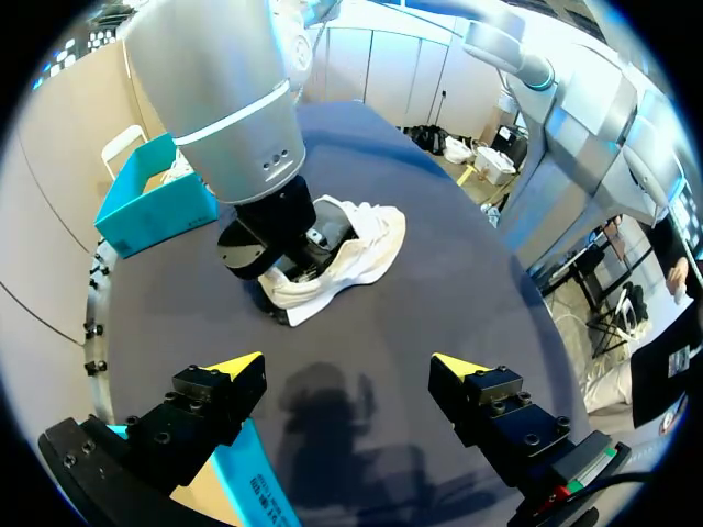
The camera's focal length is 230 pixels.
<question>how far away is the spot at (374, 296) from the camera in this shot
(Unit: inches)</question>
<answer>15.4in</answer>
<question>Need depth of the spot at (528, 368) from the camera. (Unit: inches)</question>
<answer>12.9in</answer>
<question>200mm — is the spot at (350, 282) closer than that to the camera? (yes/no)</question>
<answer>no</answer>
